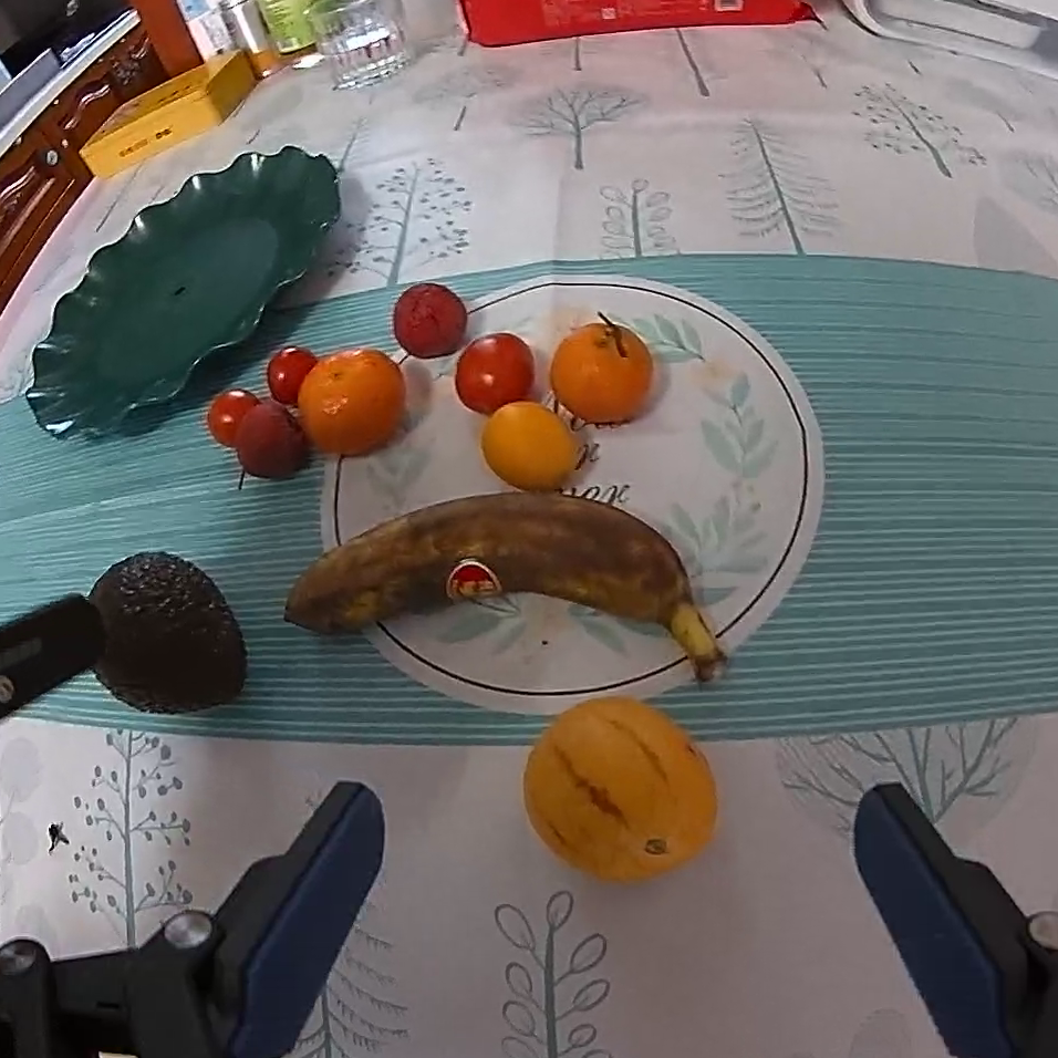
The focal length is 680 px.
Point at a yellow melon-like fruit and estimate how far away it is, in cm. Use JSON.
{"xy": [620, 787], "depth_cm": 16.5}
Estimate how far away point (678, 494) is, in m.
0.252
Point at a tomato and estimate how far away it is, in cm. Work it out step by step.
Position in the image: (496, 372)
Edge pixels: (454, 388), (533, 357)
Span in pixels = √((533 - 454)² + (388 - 357)²) = 85 px
Real span ≈ 3.3 cm
Distance = focal length × real span / span in pixels = 680 × 3.3 / 85 = 26.4 cm
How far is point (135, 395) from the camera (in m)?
0.292
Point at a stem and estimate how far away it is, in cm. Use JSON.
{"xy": [615, 338], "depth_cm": 23.4}
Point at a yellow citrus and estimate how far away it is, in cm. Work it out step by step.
Position in the image: (526, 444)
Edge pixels: (495, 412), (565, 483)
Span in pixels = √((565 - 495)² + (483 - 412)²) = 100 px
Real span ≈ 3.7 cm
Distance = focal length × real span / span in pixels = 680 × 3.7 / 100 = 25.2 cm
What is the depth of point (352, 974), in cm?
19.8
